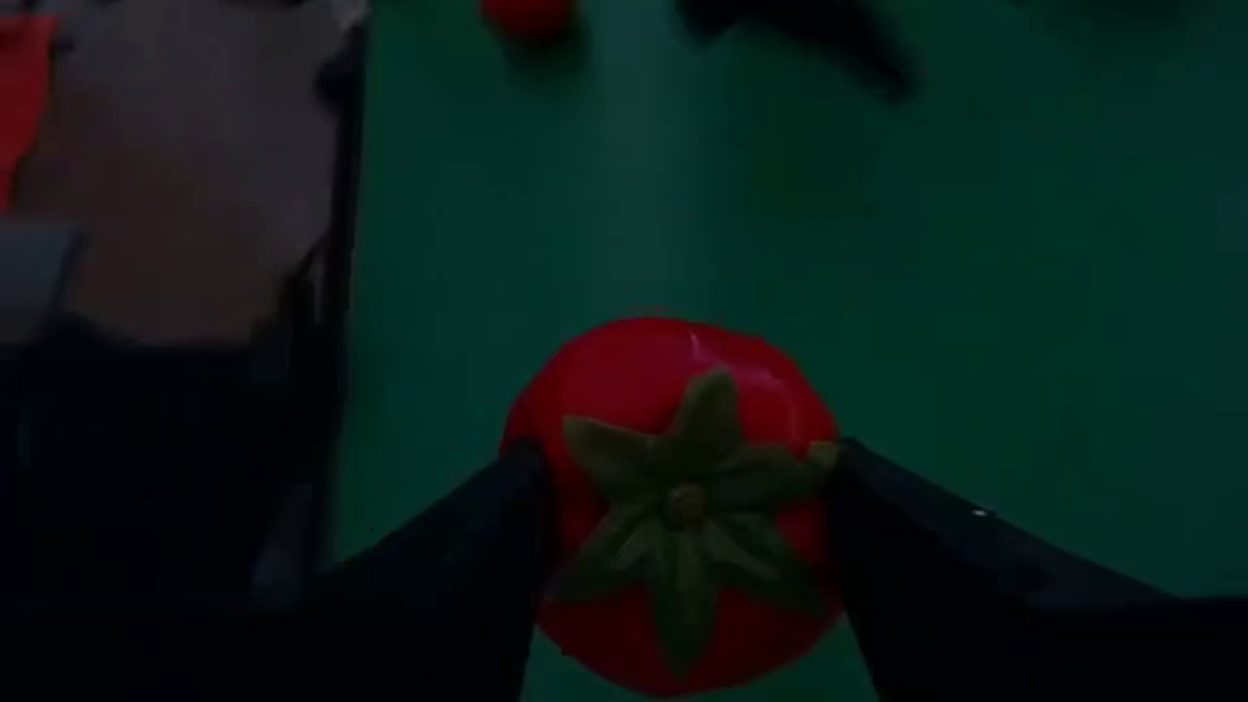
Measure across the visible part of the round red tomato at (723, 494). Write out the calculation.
True span ≈ 4.0 cm
Edge pixels: (561, 526), (822, 475)
Span in pixels = √((822 − 561)² + (526 − 475)²) = 266 px
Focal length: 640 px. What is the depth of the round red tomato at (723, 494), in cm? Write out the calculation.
Depth = focal length × true span ÷ span in pixels = 640 × 4.0 ÷ 266 = 9.6 cm
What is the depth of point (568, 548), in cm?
9.6
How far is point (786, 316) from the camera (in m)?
0.361
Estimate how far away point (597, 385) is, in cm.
10.1
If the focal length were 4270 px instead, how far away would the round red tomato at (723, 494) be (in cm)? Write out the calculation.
Depth = focal length × true span ÷ span in pixels = 4270 × 4.0 ÷ 266 = 64.2 cm
